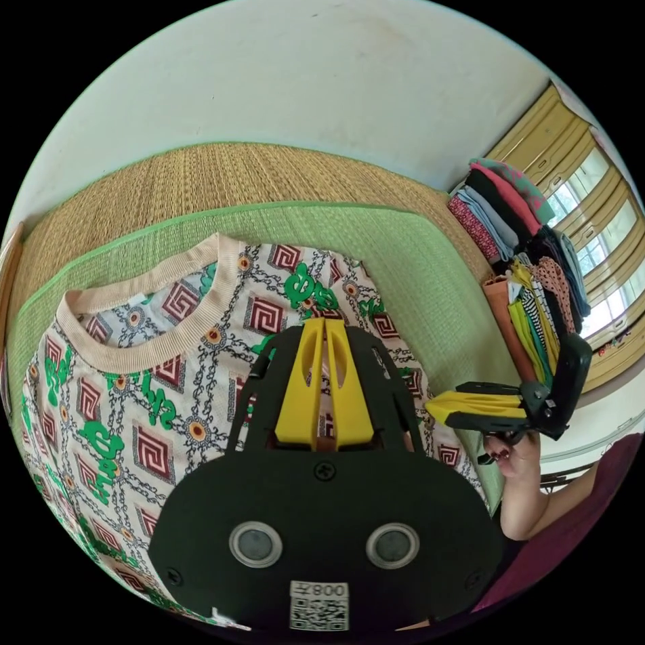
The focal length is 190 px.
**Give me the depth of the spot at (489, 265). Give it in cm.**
The depth is 56.0 centimeters.

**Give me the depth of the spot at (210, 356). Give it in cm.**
The depth is 14.1 centimeters.

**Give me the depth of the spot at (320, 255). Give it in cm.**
The depth is 22.0 centimeters.

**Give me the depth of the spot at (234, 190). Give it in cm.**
The depth is 23.2 centimeters.

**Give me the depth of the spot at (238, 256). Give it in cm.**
The depth is 17.6 centimeters.

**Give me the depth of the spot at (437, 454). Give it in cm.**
The depth is 17.4 centimeters.

